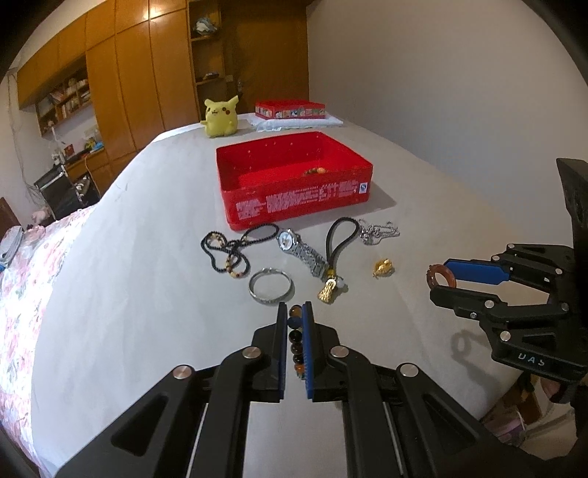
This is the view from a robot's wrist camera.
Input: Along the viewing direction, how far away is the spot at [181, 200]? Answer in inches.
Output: Roughly 16.0 in from the viewpoint.
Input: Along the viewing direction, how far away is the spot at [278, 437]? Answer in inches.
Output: Roughly 5.5 in from the viewpoint.
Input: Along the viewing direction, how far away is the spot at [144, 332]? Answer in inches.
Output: Roughly 8.1 in from the viewpoint.
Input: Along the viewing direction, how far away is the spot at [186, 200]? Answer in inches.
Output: Roughly 16.0 in from the viewpoint.
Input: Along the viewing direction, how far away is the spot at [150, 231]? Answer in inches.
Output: Roughly 13.4 in from the viewpoint.
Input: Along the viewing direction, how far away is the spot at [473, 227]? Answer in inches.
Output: Roughly 12.9 in from the viewpoint.
